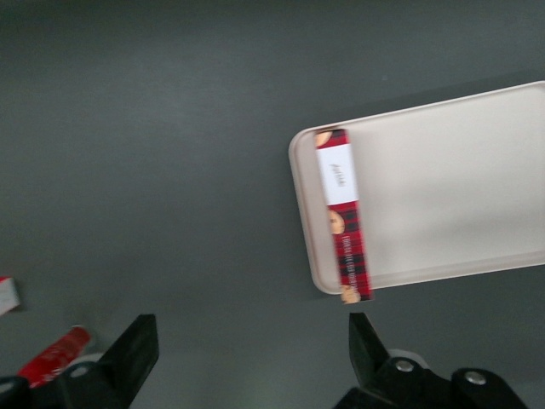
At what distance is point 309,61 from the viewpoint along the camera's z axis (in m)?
0.463

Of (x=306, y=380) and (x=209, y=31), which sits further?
(x=306, y=380)

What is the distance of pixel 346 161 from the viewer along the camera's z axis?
439 mm

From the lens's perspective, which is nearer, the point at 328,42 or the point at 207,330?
the point at 328,42

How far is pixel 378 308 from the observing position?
0.537 meters

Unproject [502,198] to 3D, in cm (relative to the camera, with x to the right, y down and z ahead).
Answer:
(33.4, -1.6, 48.0)

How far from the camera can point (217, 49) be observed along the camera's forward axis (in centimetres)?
46.7

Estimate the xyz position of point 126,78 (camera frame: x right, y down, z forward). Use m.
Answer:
(-0.218, -0.191, 0.482)

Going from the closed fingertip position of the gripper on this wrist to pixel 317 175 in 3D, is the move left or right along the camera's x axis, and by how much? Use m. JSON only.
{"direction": "right", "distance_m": 0.075}

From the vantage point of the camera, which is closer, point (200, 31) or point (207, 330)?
point (200, 31)

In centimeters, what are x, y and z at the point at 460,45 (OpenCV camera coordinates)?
(24.9, -21.9, 44.0)

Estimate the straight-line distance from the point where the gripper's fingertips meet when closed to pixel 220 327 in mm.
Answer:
434

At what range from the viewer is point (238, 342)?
0.567 m

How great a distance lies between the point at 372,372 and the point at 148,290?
0.517 m

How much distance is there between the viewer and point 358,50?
45.3cm

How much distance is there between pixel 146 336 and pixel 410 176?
442 mm

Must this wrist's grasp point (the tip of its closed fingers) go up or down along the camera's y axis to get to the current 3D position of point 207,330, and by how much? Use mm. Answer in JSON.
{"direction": "down", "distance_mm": 156}

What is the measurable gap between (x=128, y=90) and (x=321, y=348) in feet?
1.680

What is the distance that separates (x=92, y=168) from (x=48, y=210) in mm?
107

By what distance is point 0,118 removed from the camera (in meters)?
0.507

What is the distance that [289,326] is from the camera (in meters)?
0.554

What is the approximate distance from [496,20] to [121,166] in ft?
1.848

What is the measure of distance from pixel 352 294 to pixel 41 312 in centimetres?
53.8

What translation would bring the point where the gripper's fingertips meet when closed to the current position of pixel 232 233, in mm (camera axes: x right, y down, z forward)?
(-56, -13, 361)

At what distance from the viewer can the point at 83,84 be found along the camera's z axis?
1.598 ft
